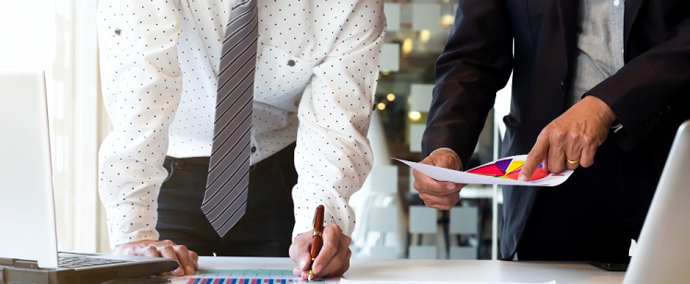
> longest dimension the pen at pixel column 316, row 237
0.13 m
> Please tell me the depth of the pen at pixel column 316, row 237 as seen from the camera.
2.12 m
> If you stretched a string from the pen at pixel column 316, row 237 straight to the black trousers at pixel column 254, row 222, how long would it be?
0.63 m
